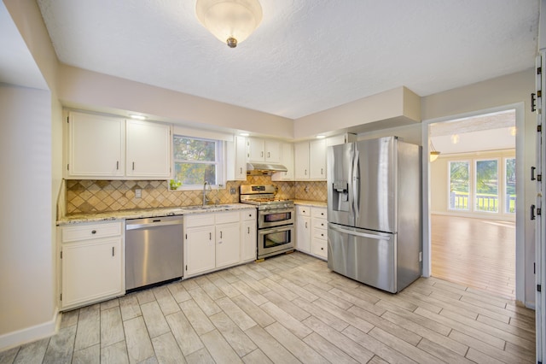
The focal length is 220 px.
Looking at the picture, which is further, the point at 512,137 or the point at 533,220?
the point at 512,137

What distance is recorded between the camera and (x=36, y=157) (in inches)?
78.7

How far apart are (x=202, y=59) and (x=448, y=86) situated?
9.87 ft

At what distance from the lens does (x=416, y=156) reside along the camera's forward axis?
10.2 ft

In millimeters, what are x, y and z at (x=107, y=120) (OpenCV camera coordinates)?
(-2047, -763, 2771)

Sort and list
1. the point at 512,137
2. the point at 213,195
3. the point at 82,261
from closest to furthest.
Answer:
the point at 82,261 < the point at 213,195 < the point at 512,137

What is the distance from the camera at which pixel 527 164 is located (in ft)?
8.09

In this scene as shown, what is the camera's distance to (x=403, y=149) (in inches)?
113

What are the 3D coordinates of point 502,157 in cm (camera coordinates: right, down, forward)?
(779, -83, 764)

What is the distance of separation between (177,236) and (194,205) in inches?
30.5

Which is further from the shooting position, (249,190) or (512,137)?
(512,137)

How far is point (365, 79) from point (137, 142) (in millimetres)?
2991

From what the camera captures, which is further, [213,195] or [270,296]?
[213,195]

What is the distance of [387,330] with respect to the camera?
208cm

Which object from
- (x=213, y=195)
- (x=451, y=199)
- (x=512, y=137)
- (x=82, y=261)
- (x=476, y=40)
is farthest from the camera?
(x=451, y=199)

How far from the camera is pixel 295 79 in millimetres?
2662

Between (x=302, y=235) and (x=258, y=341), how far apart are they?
7.78 ft

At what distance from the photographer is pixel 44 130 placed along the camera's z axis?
6.66 feet

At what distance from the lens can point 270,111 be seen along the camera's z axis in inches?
152

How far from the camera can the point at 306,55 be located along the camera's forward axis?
2.16 metres

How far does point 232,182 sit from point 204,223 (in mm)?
1171

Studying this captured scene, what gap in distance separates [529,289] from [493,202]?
7.26m

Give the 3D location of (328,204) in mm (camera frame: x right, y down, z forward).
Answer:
(836, 343, 3412)
